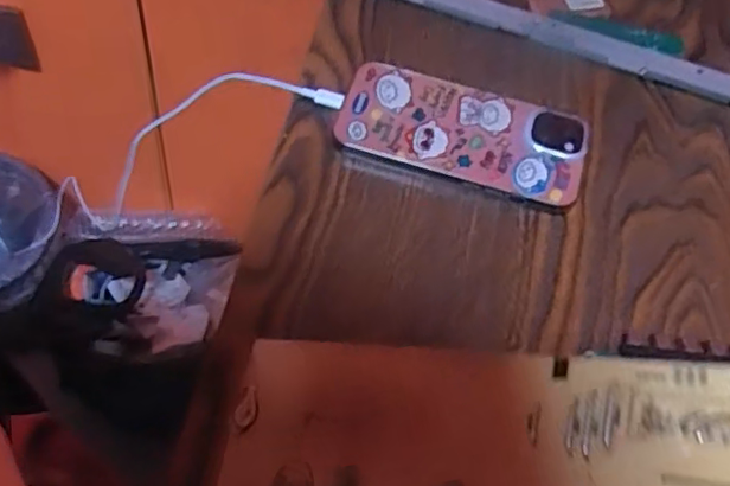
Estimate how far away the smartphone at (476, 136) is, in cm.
42.7
